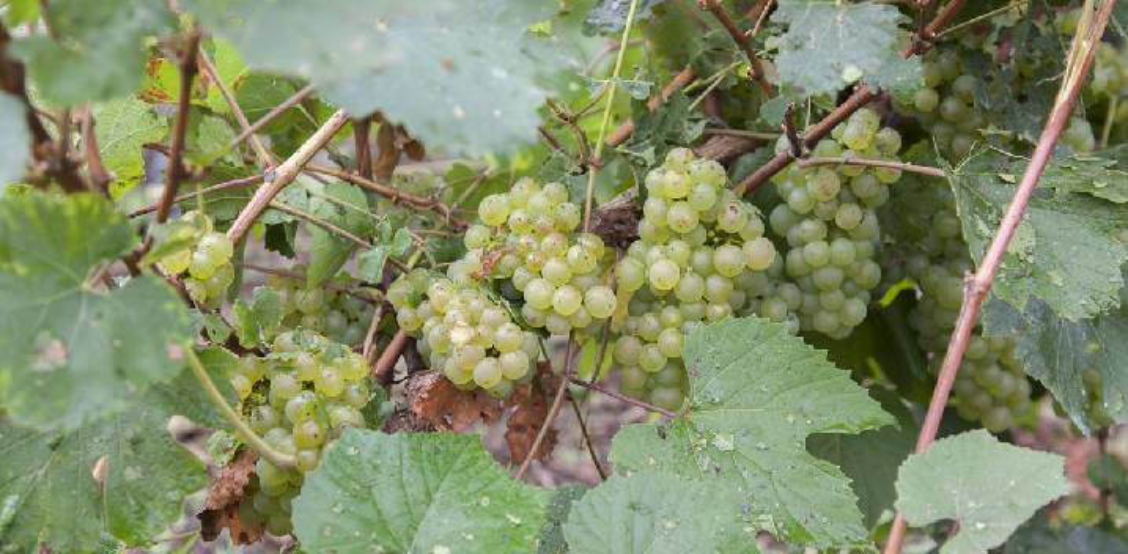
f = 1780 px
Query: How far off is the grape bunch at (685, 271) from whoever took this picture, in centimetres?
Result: The camera is 88.1 cm from the grape bunch at (685, 271).
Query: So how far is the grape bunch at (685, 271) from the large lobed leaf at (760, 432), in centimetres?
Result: They're about 9.7 cm apart.
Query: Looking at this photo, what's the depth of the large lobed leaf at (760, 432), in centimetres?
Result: 82.8 cm.
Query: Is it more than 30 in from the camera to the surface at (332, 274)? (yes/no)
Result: yes
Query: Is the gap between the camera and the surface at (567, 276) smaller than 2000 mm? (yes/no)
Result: yes
